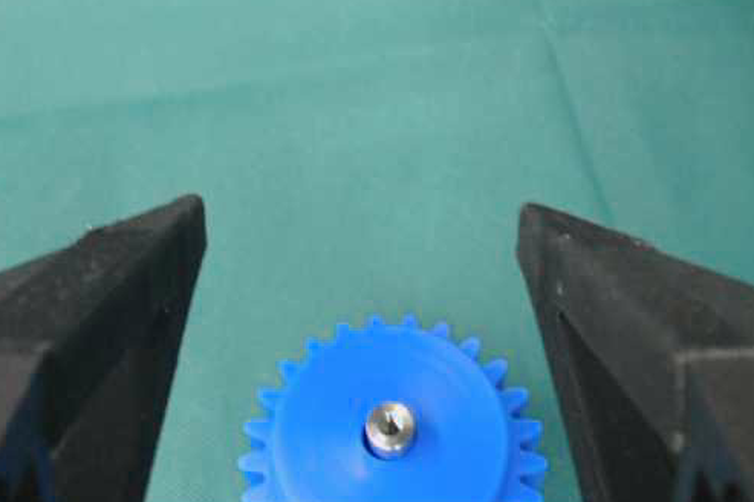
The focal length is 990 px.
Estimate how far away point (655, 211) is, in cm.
32.7
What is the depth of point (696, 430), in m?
0.10
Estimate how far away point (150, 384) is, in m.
0.13
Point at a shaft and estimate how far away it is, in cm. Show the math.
Pixel: (389, 427)
Edges: (390, 401), (390, 456)
Size in the image = 456 - 401 = 55 px
Actual size ≈ 1.4 cm
Depth = focal length · actual size / size in the image = 990 · 1.4 / 55 = 25.2 cm
